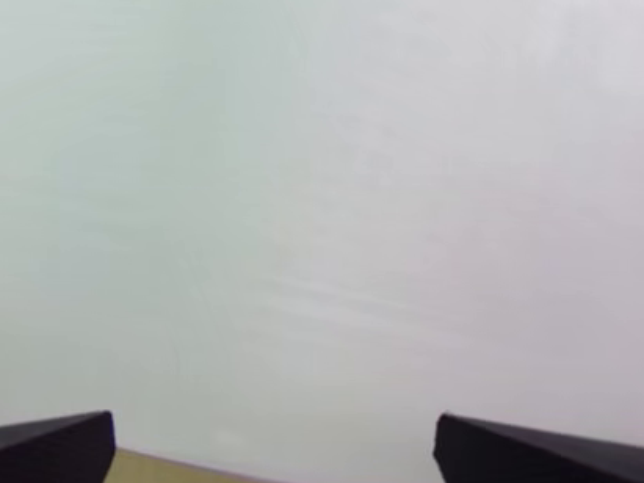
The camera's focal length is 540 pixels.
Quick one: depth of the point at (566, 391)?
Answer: 23.1 inches
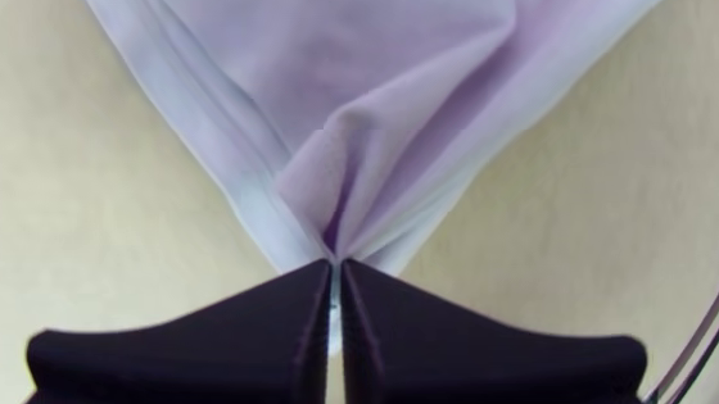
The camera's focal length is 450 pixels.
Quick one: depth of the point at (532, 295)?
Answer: 7.7 inches
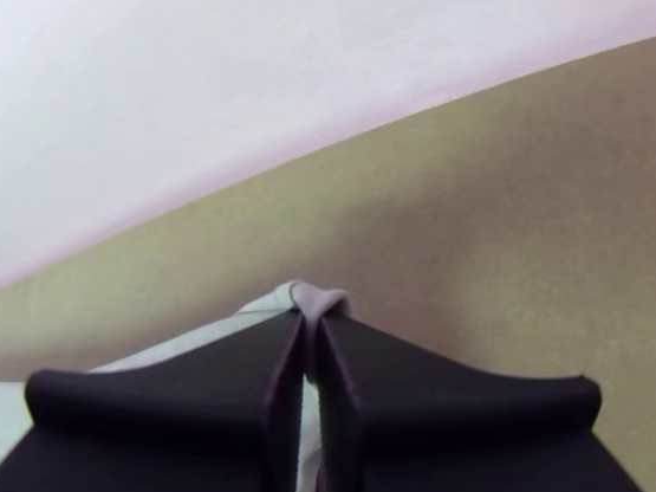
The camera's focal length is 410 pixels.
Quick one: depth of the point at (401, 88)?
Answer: 7.1 inches
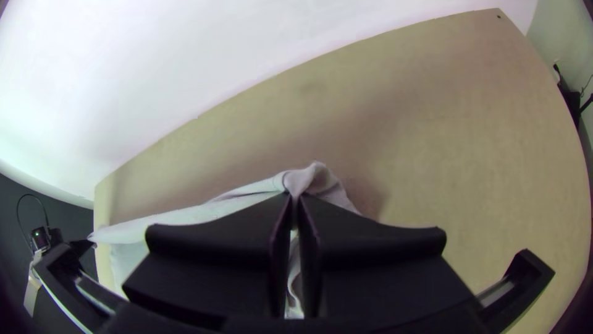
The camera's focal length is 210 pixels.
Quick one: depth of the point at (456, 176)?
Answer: 5.4 inches
